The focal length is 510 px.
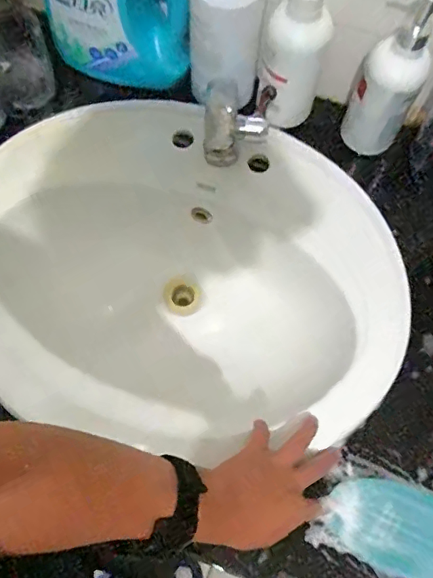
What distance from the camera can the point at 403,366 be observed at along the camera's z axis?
570mm

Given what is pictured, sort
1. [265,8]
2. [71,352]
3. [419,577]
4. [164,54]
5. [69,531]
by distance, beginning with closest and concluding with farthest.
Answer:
[69,531] < [419,577] < [265,8] < [164,54] < [71,352]

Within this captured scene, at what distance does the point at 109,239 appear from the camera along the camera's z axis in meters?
0.692

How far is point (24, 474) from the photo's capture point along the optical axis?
0.306 meters

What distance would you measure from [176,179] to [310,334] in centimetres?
26.2

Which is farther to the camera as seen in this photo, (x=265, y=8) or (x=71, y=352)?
(x=71, y=352)

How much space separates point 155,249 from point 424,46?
0.393 m

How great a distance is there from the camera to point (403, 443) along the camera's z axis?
0.547 meters

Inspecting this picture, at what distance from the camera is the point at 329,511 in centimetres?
51.5

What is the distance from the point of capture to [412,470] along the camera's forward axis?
0.537m

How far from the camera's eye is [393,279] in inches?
23.19

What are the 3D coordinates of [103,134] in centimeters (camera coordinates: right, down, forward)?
(-14.4, -19.5, 65.5)

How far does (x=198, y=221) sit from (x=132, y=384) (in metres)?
0.247

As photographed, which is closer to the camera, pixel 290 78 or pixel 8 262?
pixel 290 78

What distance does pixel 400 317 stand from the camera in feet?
1.895

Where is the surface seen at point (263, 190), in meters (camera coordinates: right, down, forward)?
(0.060, -0.125, 0.659)

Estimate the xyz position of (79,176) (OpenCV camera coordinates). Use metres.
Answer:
(-0.175, -0.143, 0.655)

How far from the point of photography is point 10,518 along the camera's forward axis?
0.993 ft

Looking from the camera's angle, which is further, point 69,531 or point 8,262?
point 8,262

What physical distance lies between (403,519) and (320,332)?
21.9 centimetres

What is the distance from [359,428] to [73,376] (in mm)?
342

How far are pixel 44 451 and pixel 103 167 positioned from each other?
43.0cm

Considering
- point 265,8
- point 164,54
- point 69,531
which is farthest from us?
point 164,54
